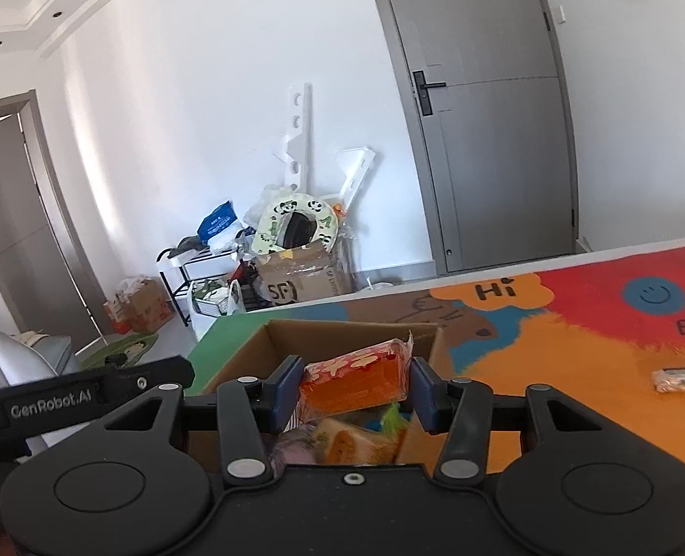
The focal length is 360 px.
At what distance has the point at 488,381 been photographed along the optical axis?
31.4cm

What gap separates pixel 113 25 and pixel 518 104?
2454 mm

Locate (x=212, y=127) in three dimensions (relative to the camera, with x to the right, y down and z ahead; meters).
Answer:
(-0.722, -0.827, 1.804)

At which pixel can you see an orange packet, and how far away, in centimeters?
(348,442), 21.3 centimeters

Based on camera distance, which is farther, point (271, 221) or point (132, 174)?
point (132, 174)

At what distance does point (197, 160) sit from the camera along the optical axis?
1.91 meters

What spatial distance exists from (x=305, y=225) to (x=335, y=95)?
0.67m

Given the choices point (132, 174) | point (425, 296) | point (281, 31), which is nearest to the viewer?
point (425, 296)

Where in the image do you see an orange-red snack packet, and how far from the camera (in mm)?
(353,382), 129 mm

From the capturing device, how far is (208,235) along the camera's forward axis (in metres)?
1.96

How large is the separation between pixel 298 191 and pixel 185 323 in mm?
1230

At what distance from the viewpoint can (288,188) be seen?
5.549 ft

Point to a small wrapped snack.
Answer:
[682, 379]

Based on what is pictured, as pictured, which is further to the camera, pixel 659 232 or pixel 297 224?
pixel 297 224

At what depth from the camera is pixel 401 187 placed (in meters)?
1.81

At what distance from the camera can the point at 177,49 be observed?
5.275ft

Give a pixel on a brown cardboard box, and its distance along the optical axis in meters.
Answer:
(343, 333), 0.280 meters

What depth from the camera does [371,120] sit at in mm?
1678

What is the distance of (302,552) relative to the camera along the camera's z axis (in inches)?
1.54

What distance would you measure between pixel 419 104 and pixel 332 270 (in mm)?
923

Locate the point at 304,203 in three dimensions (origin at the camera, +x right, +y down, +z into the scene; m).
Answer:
(-0.168, -0.330, 1.584)
